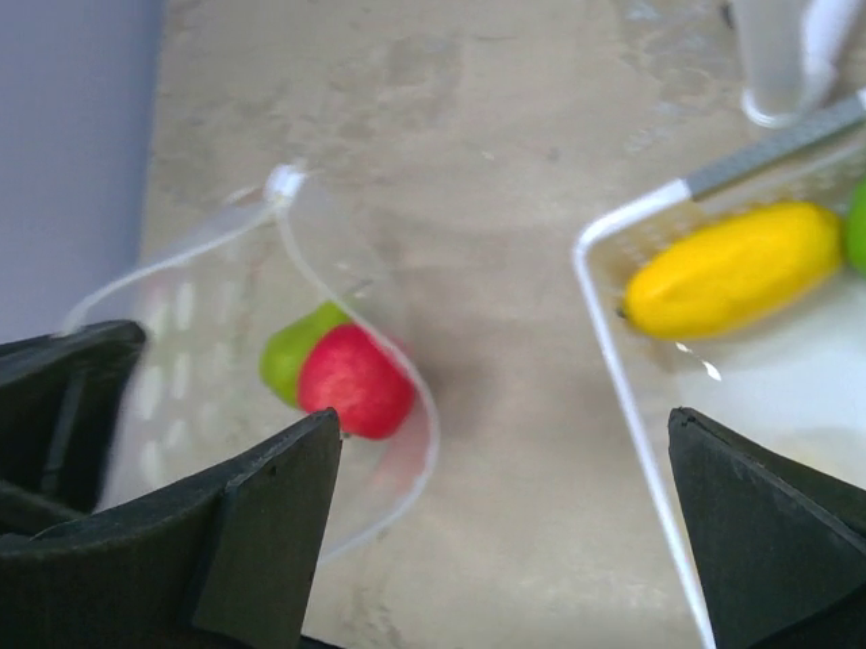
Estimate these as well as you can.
If this image were shown on a transparent display and viewed from its back, is the yellow fruit at 757,257 to the left or right of the red fruit at 355,381? Answer: Left
If this photo were flipped left-to-right, would the yellow fruit at 757,257 be to the right or left of the red fruit at 355,381? Answer: Left
In top-left-origin pixel coordinates, would checking whether the y of the yellow fruit at 757,257 exceeds the y of the red fruit at 355,381 return true? Answer: No
